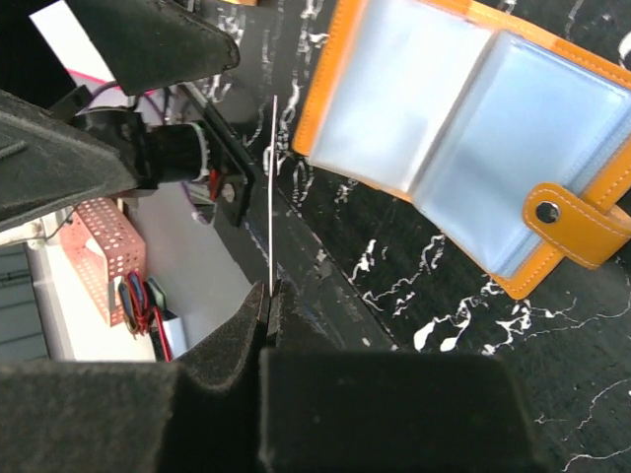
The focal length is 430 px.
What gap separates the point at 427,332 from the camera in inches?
10.52

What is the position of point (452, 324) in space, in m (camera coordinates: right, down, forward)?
(0.079, 0.051, 0.251)

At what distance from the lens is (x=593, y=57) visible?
0.557 feet

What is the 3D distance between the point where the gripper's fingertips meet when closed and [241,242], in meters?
0.315

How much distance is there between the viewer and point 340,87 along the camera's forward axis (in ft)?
0.707

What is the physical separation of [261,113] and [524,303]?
262mm

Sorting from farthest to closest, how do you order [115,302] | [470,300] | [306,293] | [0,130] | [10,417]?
[115,302] > [306,293] > [470,300] > [0,130] > [10,417]

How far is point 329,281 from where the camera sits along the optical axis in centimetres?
34.0

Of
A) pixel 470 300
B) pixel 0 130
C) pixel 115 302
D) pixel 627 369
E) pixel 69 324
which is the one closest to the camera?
pixel 0 130

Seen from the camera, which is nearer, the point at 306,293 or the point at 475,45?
the point at 475,45

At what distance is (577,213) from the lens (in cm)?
16.8

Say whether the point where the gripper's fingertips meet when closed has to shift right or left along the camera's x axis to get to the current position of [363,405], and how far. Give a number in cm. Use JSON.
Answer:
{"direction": "right", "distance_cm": 1.9}

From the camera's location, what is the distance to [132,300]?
0.743 meters

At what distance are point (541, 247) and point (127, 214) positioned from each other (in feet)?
2.714

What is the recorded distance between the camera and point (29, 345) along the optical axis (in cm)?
215.1

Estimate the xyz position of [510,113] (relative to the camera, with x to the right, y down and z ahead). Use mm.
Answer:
(85, -54, 191)

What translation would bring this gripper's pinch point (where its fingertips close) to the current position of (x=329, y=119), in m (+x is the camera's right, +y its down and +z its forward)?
(0.023, -0.081, 0.078)

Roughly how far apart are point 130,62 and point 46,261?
2763 millimetres

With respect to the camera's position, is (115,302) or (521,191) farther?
(115,302)

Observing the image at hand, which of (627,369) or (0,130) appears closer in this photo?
(0,130)

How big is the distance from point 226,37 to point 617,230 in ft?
0.575

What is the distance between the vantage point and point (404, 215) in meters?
0.266

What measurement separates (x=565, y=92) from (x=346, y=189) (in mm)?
155

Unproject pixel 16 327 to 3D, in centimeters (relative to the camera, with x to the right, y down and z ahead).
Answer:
(-160.2, 48.8, 218.5)

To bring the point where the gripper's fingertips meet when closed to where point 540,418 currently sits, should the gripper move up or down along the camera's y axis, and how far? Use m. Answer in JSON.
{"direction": "down", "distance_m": 0.072}

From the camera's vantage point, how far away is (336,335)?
0.348 metres

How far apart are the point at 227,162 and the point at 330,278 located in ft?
0.585
